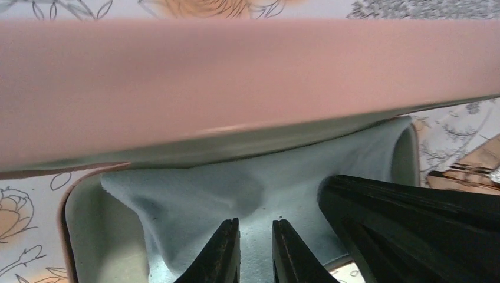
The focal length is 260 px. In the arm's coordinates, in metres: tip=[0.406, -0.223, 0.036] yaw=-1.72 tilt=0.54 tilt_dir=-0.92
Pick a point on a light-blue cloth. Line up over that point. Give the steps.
Light-blue cloth: pixel (259, 188)
Spot straight below the gripper: (242, 219)
Offset right in the picture: about 0.006 m
Offset up in the picture: about 0.014 m
Picture right, in the arm's axes = (cos(yaw), sin(yaw)) = (cos(-1.72), sin(-1.72)) = (-0.149, -0.989)
Picture up, in the arm's axes = (-sin(yaw), cos(yaw)) = (0.989, -0.149)
Move = offset right * picture right + offset up * picture up = 0.006 * (-0.149, -0.989) + 0.014 * (0.989, -0.149) = (0.013, -0.008) m
Target = tip + move = (0.406, -0.223) + (0.013, -0.008) = (0.419, -0.231) m
Distance to move = sqrt(0.013^2 + (-0.008)^2) = 0.015 m
Lined up before moving (within 0.02 m)? 0.015 < 0.02, so yes
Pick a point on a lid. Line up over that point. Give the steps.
Lid: pixel (125, 91)
Spot straight below the gripper: (242, 219)
Offset right in the picture: about -0.043 m
Offset up in the picture: about 0.053 m
Picture right, in the arm's axes = (cos(yaw), sin(yaw)) = (cos(-1.72), sin(-1.72)) = (-0.149, -0.989)
Picture up, in the arm's axes = (-sin(yaw), cos(yaw)) = (0.989, -0.149)
Move = offset right * picture right + offset up * picture up = -0.043 * (-0.149, -0.989) + 0.053 * (0.989, -0.149) = (0.059, 0.035) m
Target = tip + move = (0.406, -0.223) + (0.059, 0.035) = (0.465, -0.188) m
Distance to move = sqrt(0.059^2 + 0.035^2) = 0.069 m
Lined up before moving (within 0.02 m)? 0.069 >= 0.02, so no
